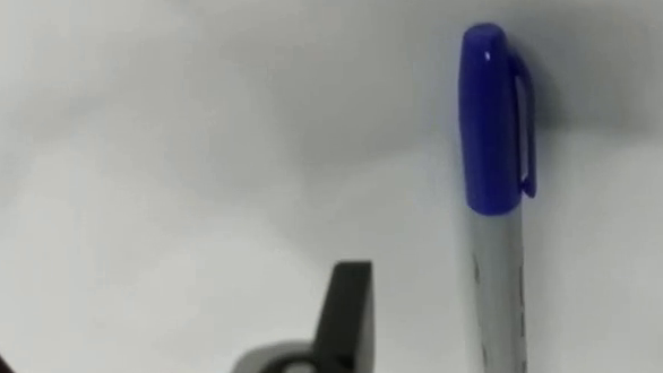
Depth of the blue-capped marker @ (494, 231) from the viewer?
Depth: 9.7 in.
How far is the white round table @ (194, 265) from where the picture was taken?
Somewhere near 11.4 in.
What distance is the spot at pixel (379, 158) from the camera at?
10.2 in or so.
